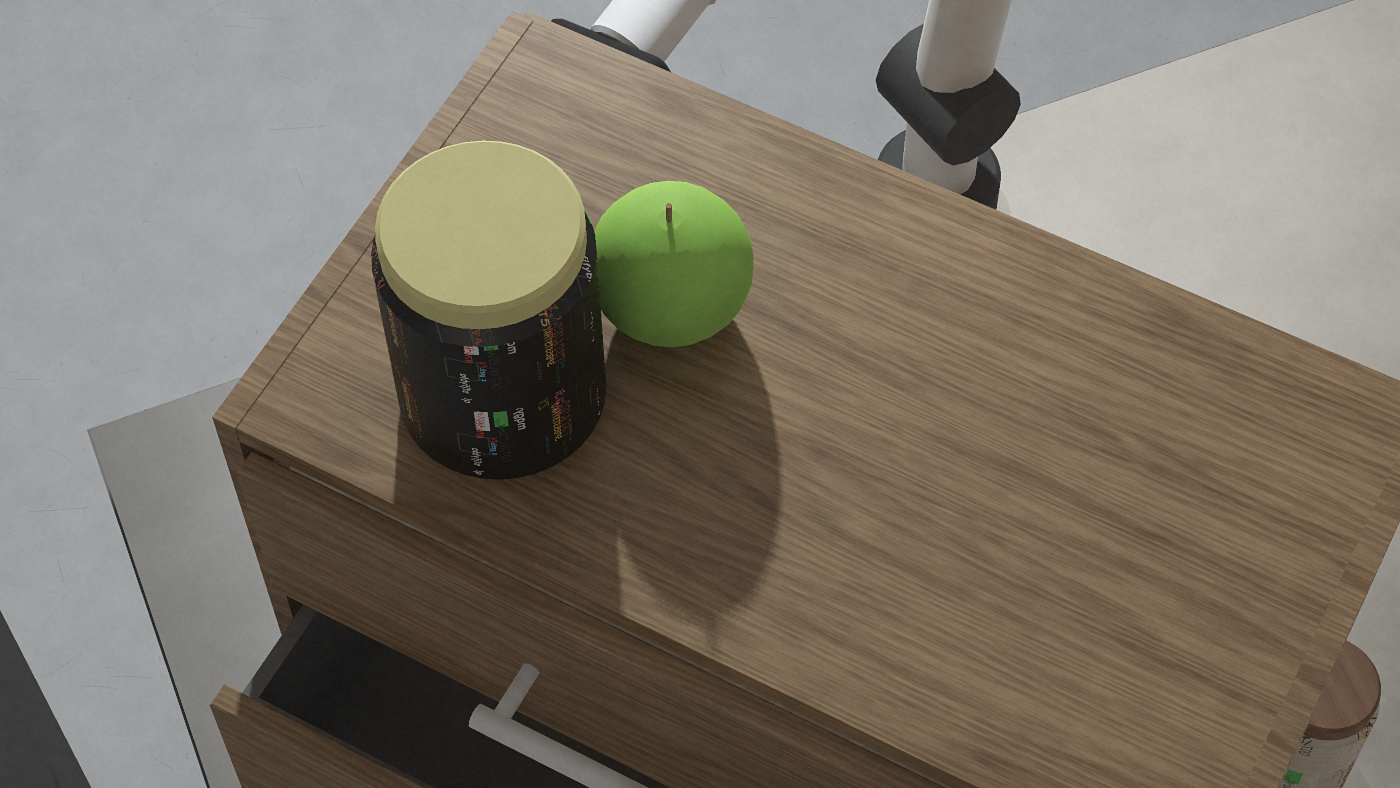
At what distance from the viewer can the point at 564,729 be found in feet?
3.865

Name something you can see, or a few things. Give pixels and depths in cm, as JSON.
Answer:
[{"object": "jar", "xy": [491, 309], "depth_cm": 100.3}]

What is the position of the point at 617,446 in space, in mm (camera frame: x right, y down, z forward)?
(-35, 22, 1118)

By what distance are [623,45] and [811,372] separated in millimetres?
531

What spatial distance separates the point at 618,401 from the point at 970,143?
2.528ft

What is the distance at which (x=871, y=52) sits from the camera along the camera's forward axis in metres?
3.074

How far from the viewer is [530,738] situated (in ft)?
3.666

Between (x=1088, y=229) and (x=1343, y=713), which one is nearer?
(x=1343, y=713)

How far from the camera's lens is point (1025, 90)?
3.044m

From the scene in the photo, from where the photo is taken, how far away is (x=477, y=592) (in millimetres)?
1102

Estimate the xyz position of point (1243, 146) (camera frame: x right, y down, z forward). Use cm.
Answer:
(40.6, -18.5, 198.5)

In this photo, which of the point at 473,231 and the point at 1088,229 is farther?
the point at 1088,229

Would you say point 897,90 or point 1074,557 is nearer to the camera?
point 1074,557

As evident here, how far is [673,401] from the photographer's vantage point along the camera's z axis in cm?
113.0

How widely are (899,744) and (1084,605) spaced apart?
3.87 inches

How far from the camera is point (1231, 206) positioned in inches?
77.05

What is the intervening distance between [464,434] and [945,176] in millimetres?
880

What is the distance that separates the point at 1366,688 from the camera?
5.315 ft
